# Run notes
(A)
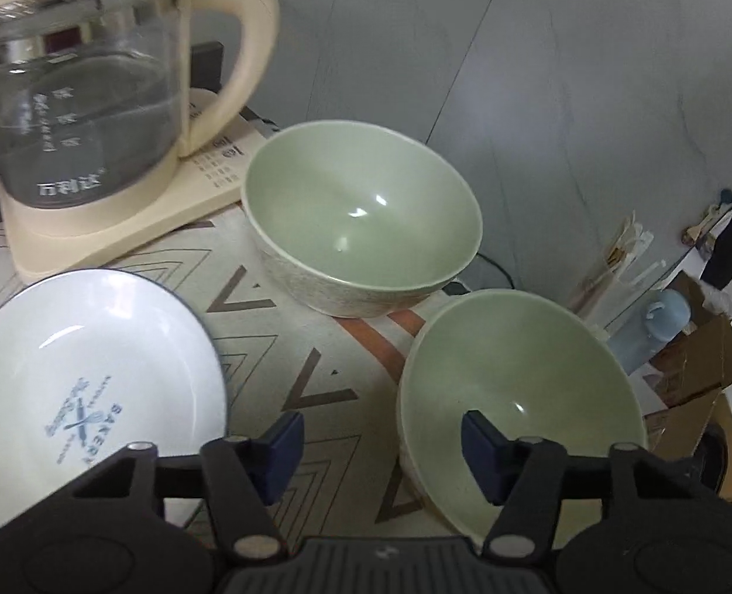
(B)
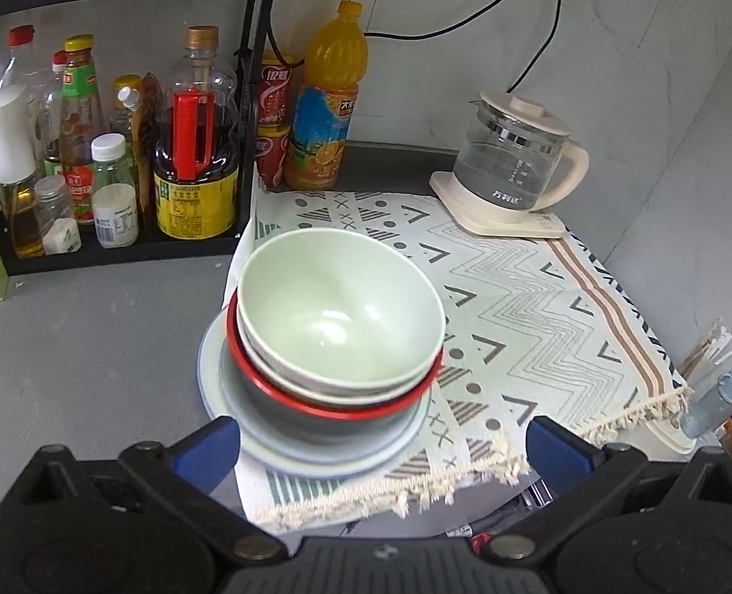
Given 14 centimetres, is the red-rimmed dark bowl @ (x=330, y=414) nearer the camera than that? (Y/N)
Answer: N.
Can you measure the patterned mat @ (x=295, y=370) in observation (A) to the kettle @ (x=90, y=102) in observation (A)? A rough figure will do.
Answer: Around 20 centimetres.
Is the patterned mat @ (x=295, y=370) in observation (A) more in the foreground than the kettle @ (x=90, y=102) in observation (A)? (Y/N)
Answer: N.
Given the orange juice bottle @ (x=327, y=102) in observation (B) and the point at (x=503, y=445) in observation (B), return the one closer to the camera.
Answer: The point at (x=503, y=445) in observation (B).
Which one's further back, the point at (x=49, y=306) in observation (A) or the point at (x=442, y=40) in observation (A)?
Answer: The point at (x=442, y=40) in observation (A).
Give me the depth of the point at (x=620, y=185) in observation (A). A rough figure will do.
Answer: Around 68 centimetres.
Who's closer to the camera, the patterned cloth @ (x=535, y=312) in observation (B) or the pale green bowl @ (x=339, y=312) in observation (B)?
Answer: The pale green bowl.
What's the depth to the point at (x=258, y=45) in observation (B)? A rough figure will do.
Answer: Around 37 centimetres.
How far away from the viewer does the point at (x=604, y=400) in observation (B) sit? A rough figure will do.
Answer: Around 47 centimetres.
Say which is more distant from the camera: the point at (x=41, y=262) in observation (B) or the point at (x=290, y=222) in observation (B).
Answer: The point at (x=290, y=222) in observation (B).
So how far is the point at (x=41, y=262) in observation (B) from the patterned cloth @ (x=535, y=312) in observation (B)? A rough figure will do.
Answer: Around 63 centimetres.
